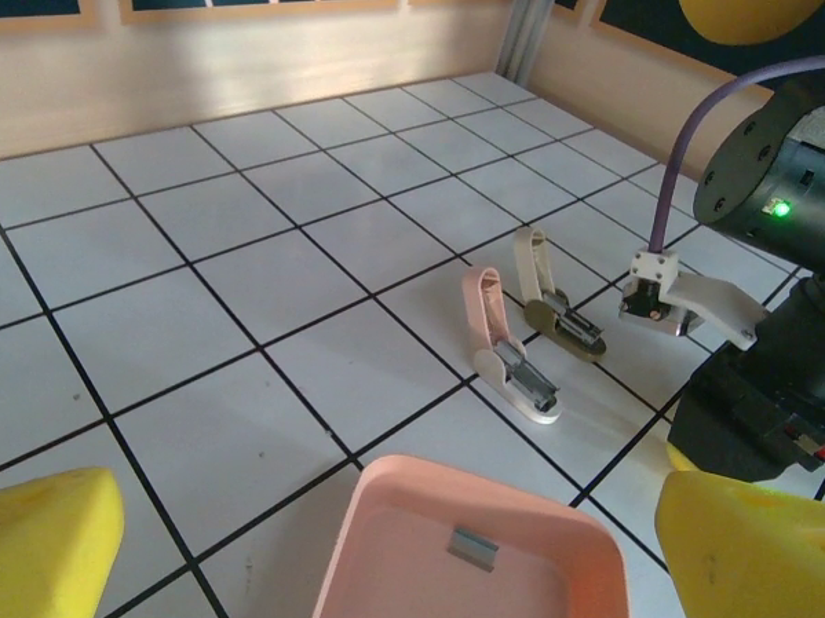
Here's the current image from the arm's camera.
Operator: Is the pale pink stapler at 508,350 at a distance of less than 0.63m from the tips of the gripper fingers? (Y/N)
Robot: Y
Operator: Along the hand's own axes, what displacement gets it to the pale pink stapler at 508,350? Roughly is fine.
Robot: Right by 0.08m, then down by 0.12m, then forward by 0.25m
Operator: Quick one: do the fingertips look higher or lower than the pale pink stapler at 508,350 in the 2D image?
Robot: Lower
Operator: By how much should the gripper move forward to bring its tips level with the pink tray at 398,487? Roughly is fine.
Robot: Approx. 0.14m
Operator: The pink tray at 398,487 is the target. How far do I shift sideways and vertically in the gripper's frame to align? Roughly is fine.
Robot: Right by 0.01m, then down by 0.14m
